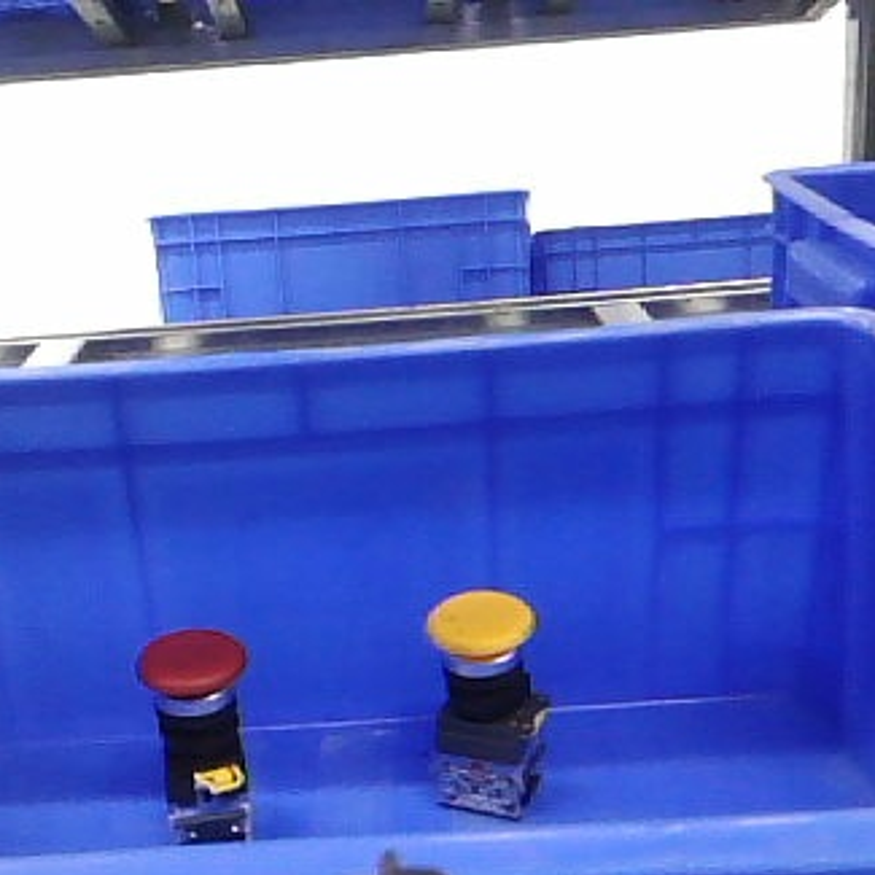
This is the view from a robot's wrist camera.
Question: Working rightmost-first in the camera view, which should be grasped before the other, the yellow button @ 475,625 or the red button @ 192,660?
Answer: The yellow button

Question: Pushing the yellow button @ 475,625 in a straight line until it touches the red button @ 192,660: which way does the yellow button @ 475,625 travel in the camera's view, right or left?
Answer: Left

